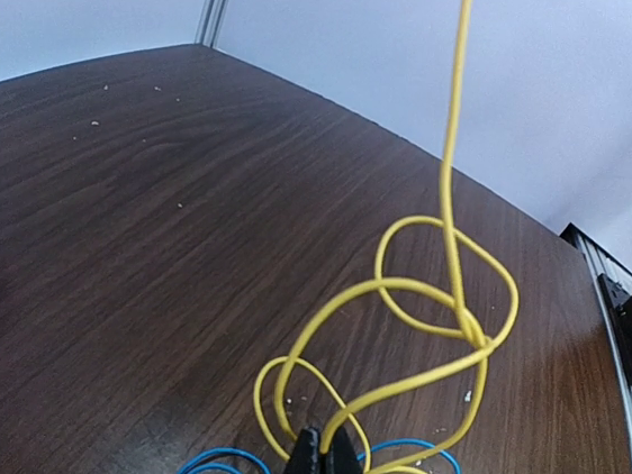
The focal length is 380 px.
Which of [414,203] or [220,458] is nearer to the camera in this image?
[220,458]

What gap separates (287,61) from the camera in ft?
1.911

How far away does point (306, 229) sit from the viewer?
0.899 ft

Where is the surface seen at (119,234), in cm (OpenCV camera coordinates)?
(-11.8, -0.2, 20.7)

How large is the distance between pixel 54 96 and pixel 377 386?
385 mm

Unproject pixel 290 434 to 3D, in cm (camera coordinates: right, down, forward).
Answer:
(-1.1, 8.8, 15.3)

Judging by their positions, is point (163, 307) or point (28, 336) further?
point (163, 307)

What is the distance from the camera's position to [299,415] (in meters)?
0.163

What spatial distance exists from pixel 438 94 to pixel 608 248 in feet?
1.258

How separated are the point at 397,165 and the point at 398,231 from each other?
0.139 meters

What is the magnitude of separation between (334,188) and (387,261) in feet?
0.298

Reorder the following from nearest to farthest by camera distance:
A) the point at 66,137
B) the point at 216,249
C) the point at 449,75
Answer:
1. the point at 216,249
2. the point at 66,137
3. the point at 449,75

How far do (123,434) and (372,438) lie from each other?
0.115m

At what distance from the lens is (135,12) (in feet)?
1.466

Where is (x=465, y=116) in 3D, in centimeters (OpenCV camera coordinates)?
(21.8, -17.9, 51.0)

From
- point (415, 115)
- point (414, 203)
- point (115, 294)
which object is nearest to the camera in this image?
point (115, 294)

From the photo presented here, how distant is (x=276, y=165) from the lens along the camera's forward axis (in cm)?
32.8

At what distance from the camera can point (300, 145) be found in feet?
1.235

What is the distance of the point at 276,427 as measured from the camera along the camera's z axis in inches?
6.08

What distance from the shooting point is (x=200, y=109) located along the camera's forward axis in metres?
0.368

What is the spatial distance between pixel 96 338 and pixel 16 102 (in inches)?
11.15

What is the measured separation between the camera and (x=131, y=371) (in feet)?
0.488

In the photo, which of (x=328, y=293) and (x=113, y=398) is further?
(x=328, y=293)
